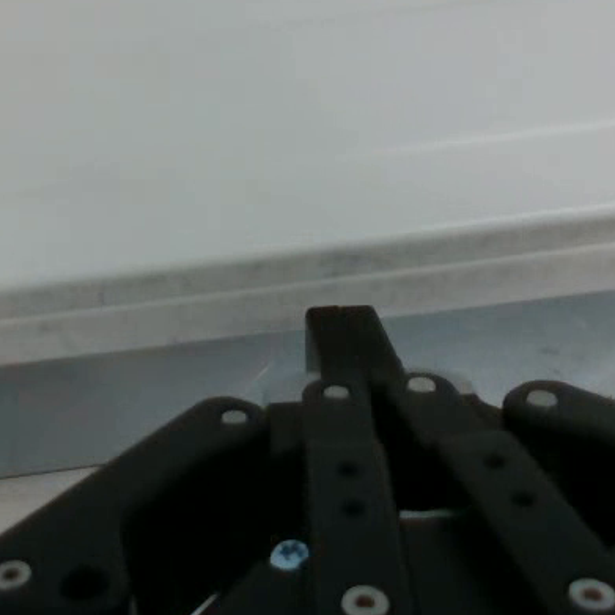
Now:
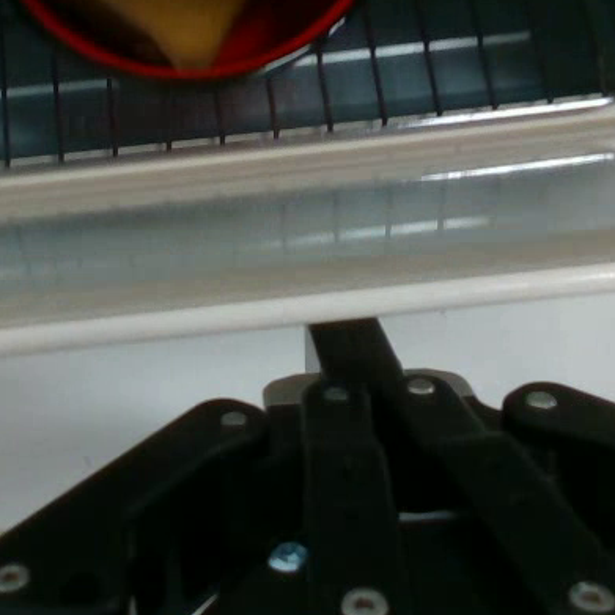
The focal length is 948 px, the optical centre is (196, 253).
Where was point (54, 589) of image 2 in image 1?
on the gripper
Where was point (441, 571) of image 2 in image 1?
on the gripper
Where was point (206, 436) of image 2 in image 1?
on the gripper
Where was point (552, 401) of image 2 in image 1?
on the gripper
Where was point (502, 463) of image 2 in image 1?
on the gripper
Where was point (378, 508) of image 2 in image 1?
on the gripper
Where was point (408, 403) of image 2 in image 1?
on the gripper
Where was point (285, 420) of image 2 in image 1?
on the gripper
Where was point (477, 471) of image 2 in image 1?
on the gripper
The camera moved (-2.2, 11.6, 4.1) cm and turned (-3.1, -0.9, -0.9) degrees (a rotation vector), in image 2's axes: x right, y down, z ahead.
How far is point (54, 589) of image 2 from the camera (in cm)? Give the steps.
Same point in image 1: it moves with the camera, so can't triangulate
Estimated depth: about 10.4 cm
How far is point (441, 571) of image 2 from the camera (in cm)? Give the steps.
Same point in image 1: it moves with the camera, so can't triangulate
Estimated depth: about 10.9 cm
